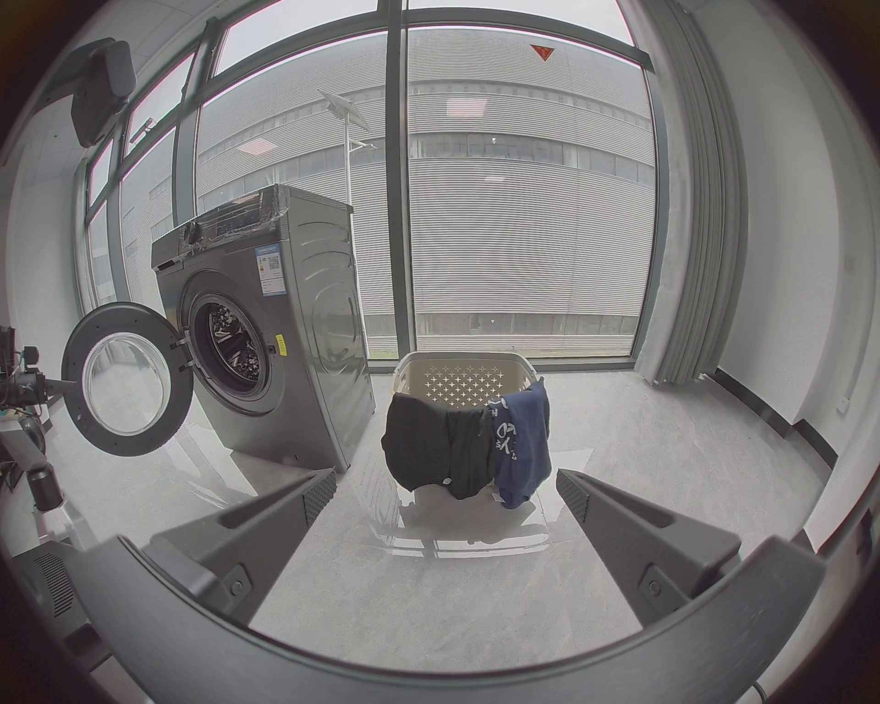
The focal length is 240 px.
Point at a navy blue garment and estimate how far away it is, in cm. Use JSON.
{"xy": [520, 416], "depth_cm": 49.0}
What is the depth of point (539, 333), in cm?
131.9
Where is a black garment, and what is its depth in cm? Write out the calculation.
Pixel: (432, 443)
Opposite edges: (382, 438), (491, 456)
Apparent size = sqrt((491 - 382)^2 + (456 - 438)^2) = 110 px
True size ≈ 26.8 cm
Distance from the camera = focal length * true size / apparent size = 240 * 26.8 / 110 = 58.5 cm
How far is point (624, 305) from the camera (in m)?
1.23
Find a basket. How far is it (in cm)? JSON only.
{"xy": [459, 380], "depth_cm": 78.5}
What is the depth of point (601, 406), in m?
0.99
